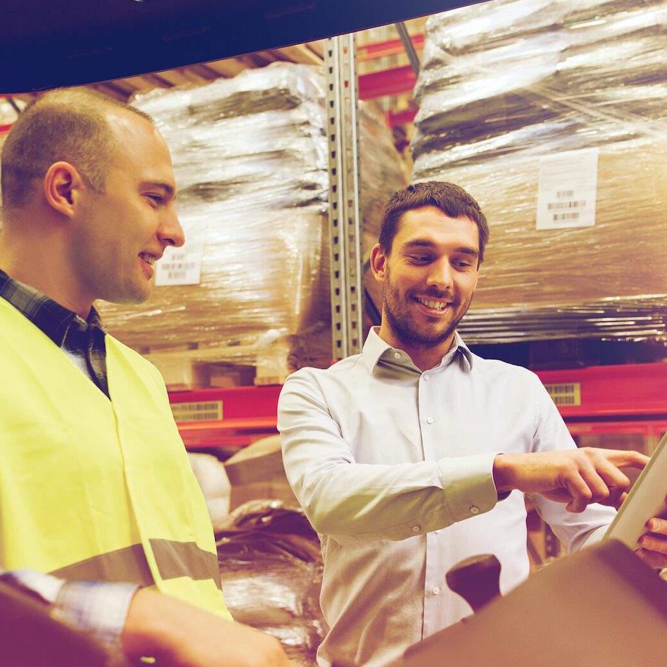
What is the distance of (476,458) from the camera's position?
1346 mm

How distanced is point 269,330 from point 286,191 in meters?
0.43

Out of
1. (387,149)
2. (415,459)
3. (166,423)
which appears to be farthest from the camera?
(387,149)

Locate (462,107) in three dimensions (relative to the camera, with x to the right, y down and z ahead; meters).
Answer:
(0.36, -0.64, 2.35)

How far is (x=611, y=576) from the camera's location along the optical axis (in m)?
0.56

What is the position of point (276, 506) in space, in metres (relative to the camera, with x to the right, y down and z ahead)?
(-0.17, 0.51, 2.41)

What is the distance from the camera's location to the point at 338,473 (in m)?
1.57

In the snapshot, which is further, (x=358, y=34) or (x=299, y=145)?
(x=358, y=34)

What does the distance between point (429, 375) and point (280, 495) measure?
0.77 metres

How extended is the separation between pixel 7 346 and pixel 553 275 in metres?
1.62

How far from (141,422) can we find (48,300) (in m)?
0.19

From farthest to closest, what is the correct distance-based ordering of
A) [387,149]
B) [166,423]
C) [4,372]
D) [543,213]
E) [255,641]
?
1. [387,149]
2. [543,213]
3. [166,423]
4. [4,372]
5. [255,641]

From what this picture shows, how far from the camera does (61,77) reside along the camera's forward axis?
1103mm

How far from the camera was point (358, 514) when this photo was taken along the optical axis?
151 cm

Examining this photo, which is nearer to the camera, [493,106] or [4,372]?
[4,372]

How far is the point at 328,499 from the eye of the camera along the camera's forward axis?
5.12 feet

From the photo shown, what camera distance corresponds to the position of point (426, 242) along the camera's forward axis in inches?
74.0

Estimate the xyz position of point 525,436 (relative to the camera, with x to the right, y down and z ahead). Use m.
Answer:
(0.44, 0.24, 1.89)

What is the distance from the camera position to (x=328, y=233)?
8.09 ft

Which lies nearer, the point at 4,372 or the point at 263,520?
the point at 4,372

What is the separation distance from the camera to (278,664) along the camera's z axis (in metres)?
0.57

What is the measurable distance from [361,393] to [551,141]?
35.1 inches

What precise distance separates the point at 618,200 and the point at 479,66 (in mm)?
559
